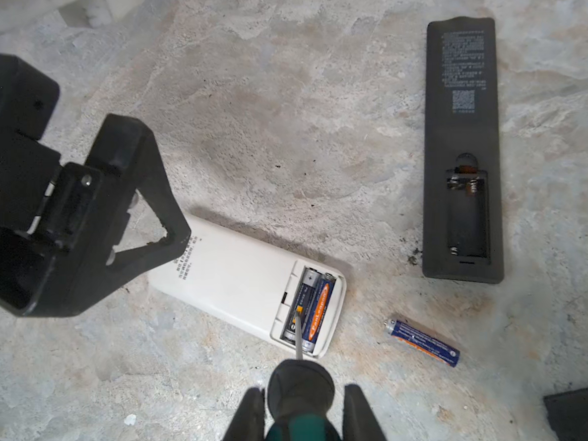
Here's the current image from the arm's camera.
In the camera's image, would moving the black remote at x=464, y=142 straight to the left head it toward the white remote control at x=238, y=276?
Options: no | yes
yes
Going straight to the green-handled screwdriver at x=299, y=416 from the black remote at x=464, y=142, does the wrist move toward the image's right or left side?
Options: left | right
left
If you crop this photo a little at a time from the bottom edge, which of the black remote at x=464, y=142 or the green-handled screwdriver at x=299, y=416 gets cut off first?
Options: the green-handled screwdriver | the black remote
the green-handled screwdriver
